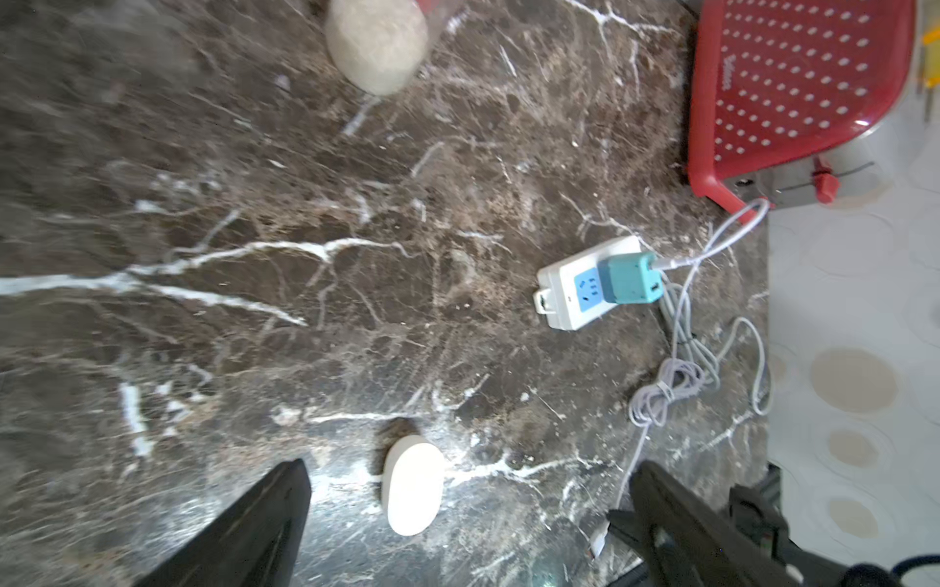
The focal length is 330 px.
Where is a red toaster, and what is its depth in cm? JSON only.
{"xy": [793, 77], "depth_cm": 37.0}
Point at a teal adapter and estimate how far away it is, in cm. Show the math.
Location: (628, 280)
Opposite edges: (627, 253), (633, 303)
Size in pixels = sqrt((633 - 627)**2 + (303 - 253)**2) = 50 px
Physical size ~ 4.3 cm
Distance from the camera = focal length * physical size / size in pixels = 330 * 4.3 / 50 = 28.4 cm
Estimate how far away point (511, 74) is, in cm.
30.9
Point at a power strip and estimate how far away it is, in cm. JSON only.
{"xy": [585, 284], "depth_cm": 31.5}
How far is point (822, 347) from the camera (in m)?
0.613
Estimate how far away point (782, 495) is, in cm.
65.7
